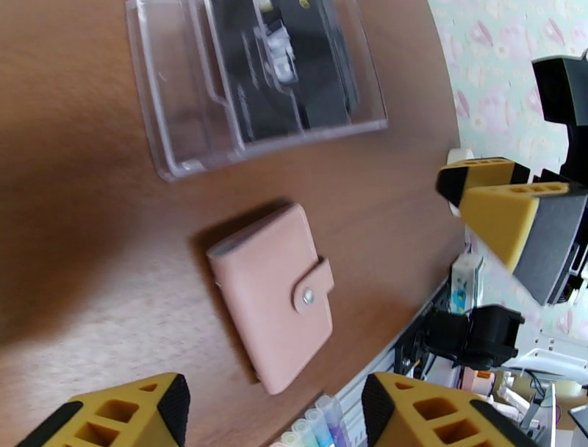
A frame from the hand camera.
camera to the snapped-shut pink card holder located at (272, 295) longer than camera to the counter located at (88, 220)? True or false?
True
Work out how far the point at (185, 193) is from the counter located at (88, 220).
Approximately 52 mm
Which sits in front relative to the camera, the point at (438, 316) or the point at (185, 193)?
The point at (185, 193)
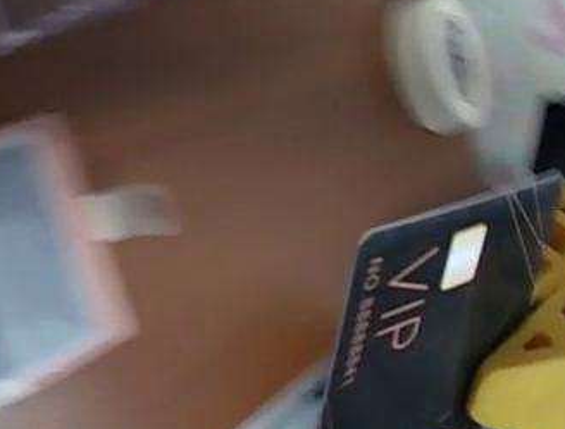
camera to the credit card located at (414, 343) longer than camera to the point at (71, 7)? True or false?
False
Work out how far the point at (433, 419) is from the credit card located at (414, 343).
Approximately 26 mm
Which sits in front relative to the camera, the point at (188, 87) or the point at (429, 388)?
The point at (429, 388)
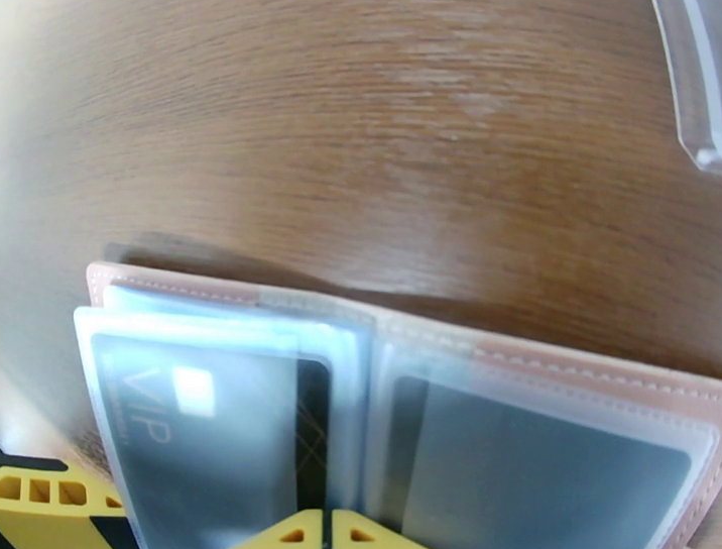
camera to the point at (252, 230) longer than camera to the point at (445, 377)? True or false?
True
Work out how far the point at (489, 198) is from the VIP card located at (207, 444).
Approximately 69 mm
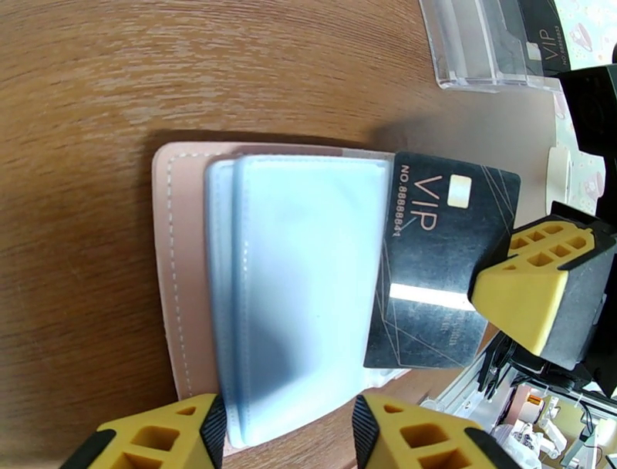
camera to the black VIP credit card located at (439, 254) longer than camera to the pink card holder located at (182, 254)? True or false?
True
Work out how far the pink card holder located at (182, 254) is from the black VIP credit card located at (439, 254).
Approximately 84 mm
